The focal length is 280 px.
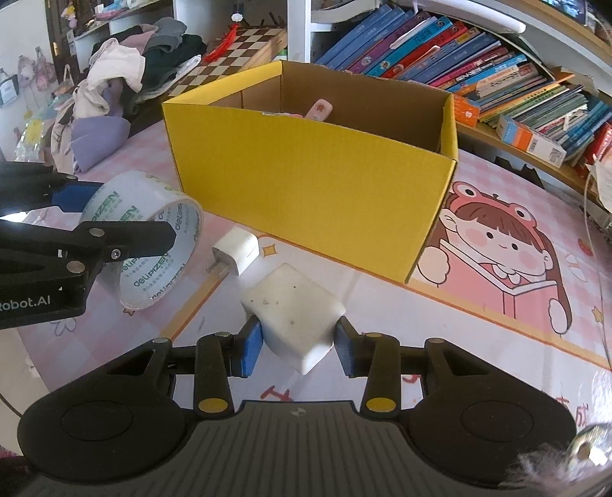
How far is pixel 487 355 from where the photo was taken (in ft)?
0.584

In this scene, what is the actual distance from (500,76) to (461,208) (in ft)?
1.082

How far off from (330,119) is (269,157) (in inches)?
8.32

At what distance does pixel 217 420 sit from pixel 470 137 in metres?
0.583

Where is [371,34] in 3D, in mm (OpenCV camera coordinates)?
(149, -433, 423)

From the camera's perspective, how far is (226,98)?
0.272 meters

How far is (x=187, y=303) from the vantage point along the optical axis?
0.695 feet

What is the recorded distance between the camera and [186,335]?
19.3 centimetres

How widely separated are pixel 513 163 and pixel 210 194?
72.7 centimetres

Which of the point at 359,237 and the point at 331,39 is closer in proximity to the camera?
the point at 359,237

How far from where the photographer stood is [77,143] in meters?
0.340

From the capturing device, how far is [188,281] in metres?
0.226

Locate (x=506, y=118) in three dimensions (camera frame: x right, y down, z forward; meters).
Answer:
(0.385, -0.248, 0.371)

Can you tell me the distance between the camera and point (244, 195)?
237 mm

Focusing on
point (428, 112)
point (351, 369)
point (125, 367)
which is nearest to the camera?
point (125, 367)

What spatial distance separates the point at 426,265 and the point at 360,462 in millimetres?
228

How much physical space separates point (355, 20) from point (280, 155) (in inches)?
18.89

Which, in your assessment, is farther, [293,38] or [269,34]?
[269,34]

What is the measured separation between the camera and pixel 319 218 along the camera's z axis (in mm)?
216

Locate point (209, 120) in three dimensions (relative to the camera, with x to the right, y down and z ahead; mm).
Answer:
(-67, -103, 196)

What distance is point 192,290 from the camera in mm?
220

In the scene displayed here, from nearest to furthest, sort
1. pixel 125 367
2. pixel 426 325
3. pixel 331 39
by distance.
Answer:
pixel 125 367 < pixel 426 325 < pixel 331 39

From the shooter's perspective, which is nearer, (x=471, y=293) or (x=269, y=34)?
(x=471, y=293)
